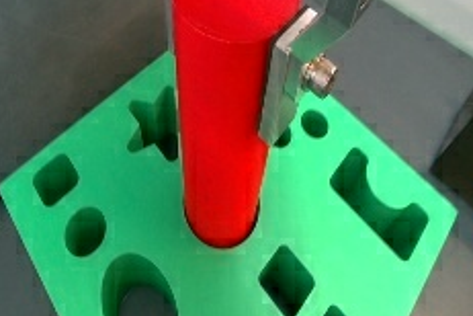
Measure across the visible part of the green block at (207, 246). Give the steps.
Physical size ≈ 27.5 cm
Endpoints: (1, 191), (414, 302)
Apparent size = sqrt((414 - 1)^2 + (302 - 191)^2) = 428 px
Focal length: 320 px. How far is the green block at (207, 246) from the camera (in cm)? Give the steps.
Distance = focal length * physical size / apparent size = 320 * 27.5 / 428 = 20.6 cm
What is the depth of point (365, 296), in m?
0.195
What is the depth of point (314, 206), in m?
0.222
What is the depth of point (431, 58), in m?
0.367
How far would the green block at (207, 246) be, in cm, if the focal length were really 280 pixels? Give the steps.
Distance = focal length * physical size / apparent size = 280 * 27.5 / 428 = 18.0 cm
